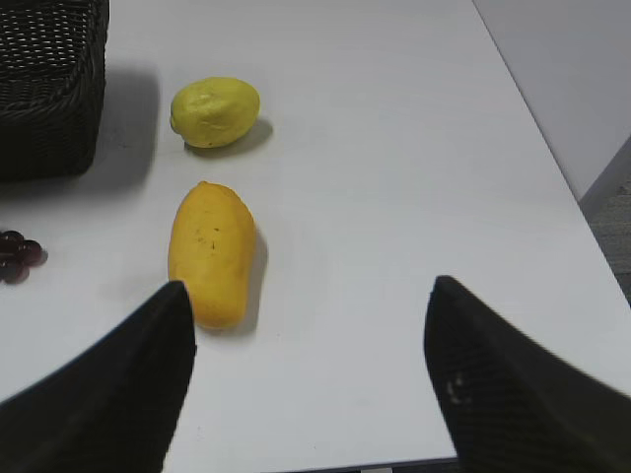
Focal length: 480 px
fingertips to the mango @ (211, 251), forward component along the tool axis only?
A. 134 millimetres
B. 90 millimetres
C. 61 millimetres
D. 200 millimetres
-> D
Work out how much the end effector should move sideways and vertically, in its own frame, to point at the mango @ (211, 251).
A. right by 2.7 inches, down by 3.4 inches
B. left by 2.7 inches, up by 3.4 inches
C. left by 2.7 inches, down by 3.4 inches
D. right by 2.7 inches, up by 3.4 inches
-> C
